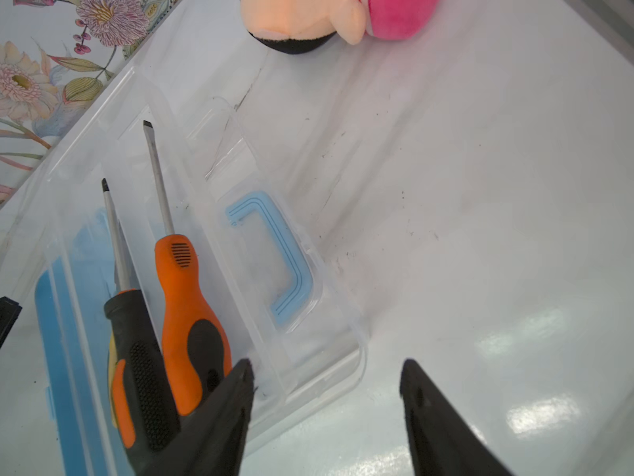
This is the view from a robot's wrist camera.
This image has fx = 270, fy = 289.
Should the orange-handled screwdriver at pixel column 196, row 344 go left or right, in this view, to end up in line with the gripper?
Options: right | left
right
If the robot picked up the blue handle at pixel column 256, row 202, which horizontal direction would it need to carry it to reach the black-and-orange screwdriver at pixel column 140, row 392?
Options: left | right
left
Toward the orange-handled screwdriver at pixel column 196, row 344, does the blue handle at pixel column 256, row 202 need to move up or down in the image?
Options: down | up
down
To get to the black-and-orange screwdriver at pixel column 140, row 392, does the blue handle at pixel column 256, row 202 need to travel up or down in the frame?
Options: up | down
down
